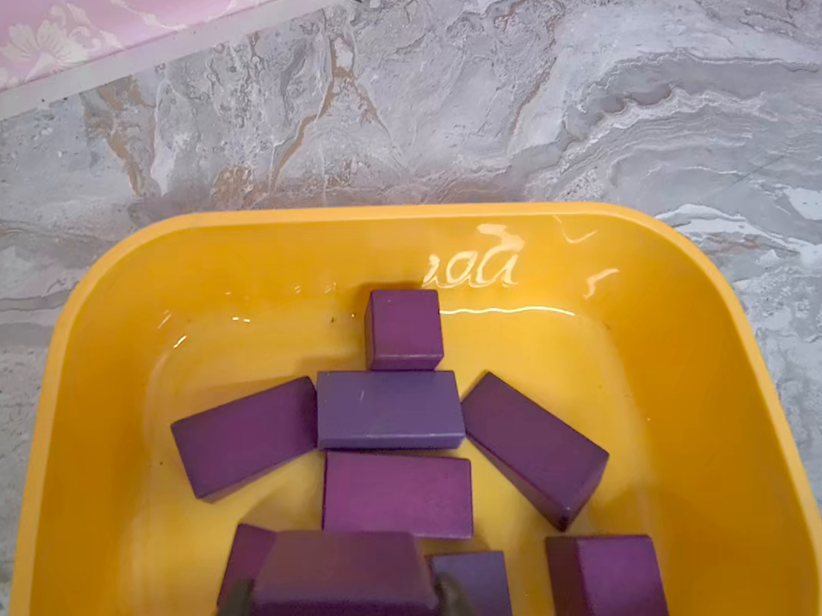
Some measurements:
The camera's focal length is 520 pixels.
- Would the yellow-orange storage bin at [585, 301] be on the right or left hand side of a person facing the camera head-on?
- left
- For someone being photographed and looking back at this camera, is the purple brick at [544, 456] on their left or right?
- left
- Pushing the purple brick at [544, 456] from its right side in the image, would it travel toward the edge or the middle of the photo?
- the middle
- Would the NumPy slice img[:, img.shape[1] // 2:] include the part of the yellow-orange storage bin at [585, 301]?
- yes
